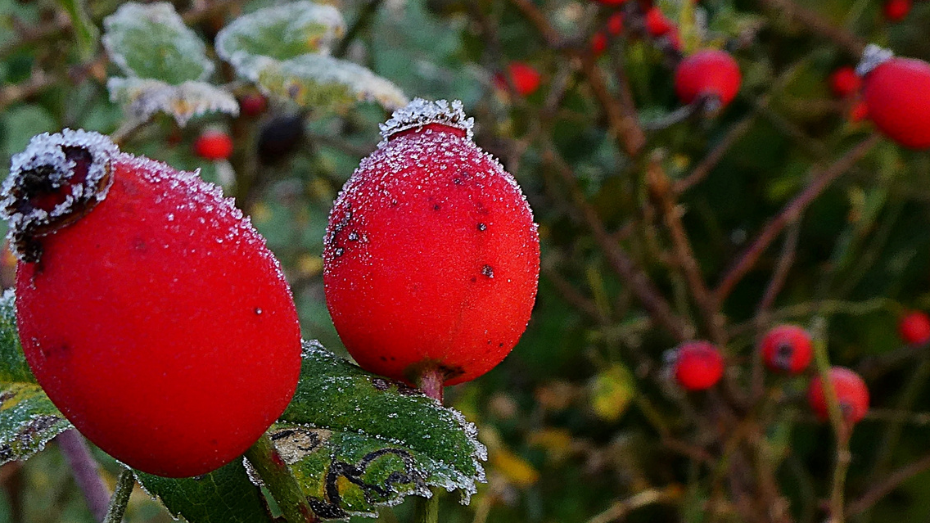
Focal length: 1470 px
Q: Give me the depth of the frosted green leaf at (369,439). (in cm)
A: The frosted green leaf at (369,439) lies at roughly 10.6 centimeters from the camera.
Q: Camera-to-dried sepal crown at (53,186) range in cm?
A: The dried sepal crown at (53,186) has a depth from the camera of 9.0 centimeters.
